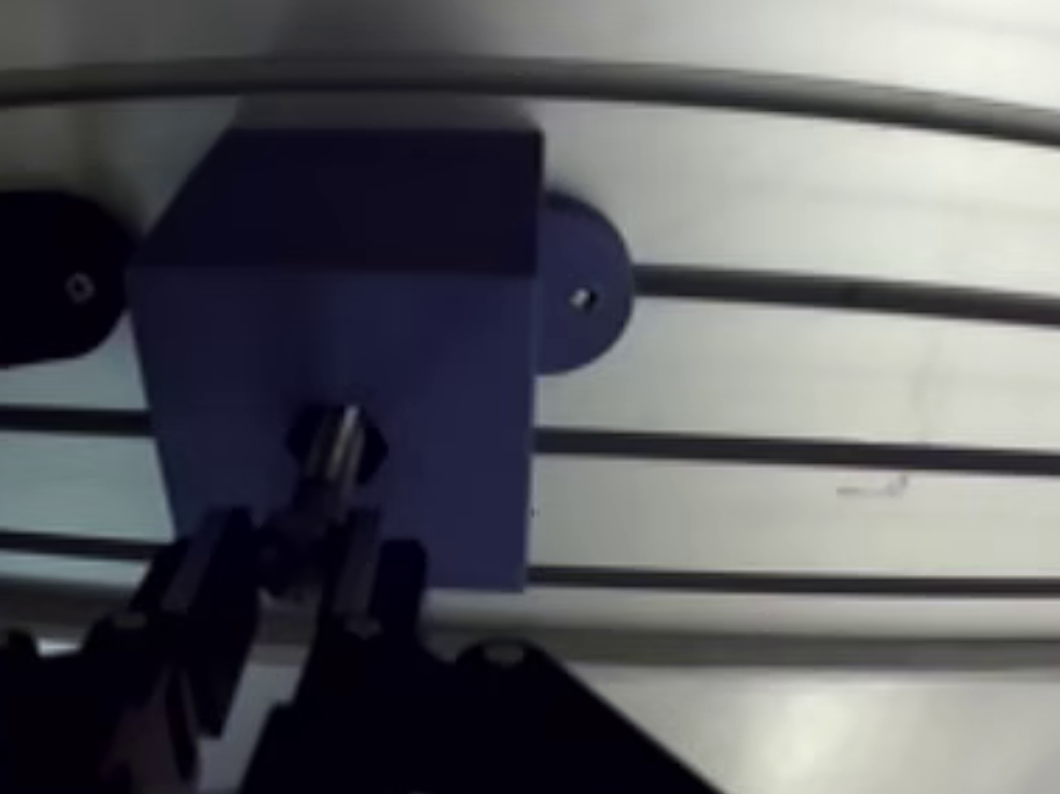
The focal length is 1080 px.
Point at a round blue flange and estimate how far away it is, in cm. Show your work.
Pixel: (588, 286)
Opposite edges: (585, 205), (585, 364)
Apparent size = 364 - 205 = 159 px
True size ≈ 3.8 cm
Depth = focal length × true size / apparent size = 1080 × 3.8 / 159 = 25.8 cm
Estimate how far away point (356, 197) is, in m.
0.205
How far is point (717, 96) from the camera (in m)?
0.231
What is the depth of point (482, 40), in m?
0.222
